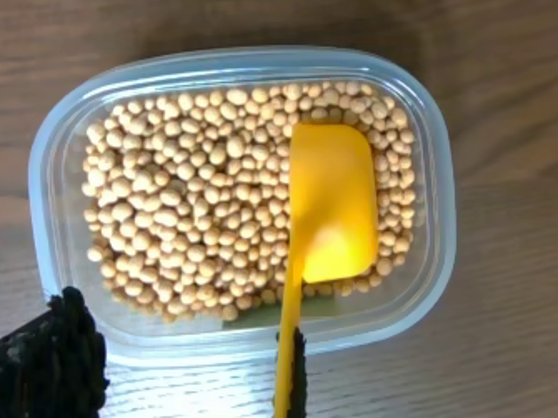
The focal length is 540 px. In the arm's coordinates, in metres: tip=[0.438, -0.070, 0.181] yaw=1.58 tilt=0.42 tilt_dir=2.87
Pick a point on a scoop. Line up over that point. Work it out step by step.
Scoop: pixel (330, 170)
Going straight down, the gripper lands at: (313, 217)
Offset right in the image ~ 0.007 m
Offset up in the image ~ 0.018 m
Image right, in the arm's axes = (cos(yaw), sin(yaw)) = (cos(1.58), sin(1.58)) = (-0.009, 1.000)
Image up, in the arm's axes = (-sin(yaw), cos(yaw)) = (-1.000, -0.009)
Move = offset right * image right + offset up * image up = 0.007 * (-0.009, 1.000) + 0.018 * (-1.000, -0.009) = (-0.018, 0.007) m
Target = tip + move = (0.438, -0.070) + (-0.018, 0.007) = (0.420, -0.063) m
Distance to move = sqrt((-0.018)**2 + 0.007**2) = 0.019 m
Already lined up (within 0.02 m)? 0.019 < 0.02, so yes
